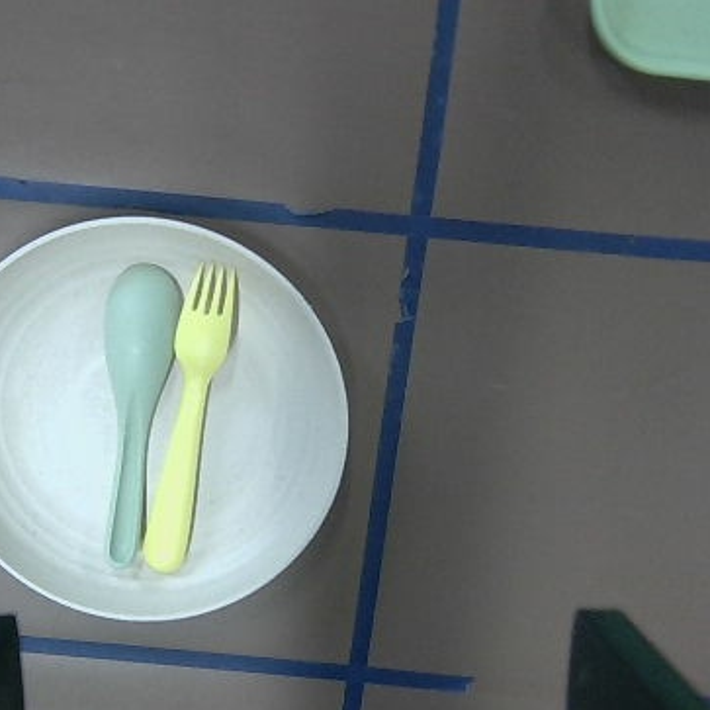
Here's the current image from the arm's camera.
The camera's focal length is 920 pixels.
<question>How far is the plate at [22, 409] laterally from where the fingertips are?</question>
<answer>120 mm left.</answer>
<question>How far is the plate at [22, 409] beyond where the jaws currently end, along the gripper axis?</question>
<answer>Close to 297 mm.</answer>
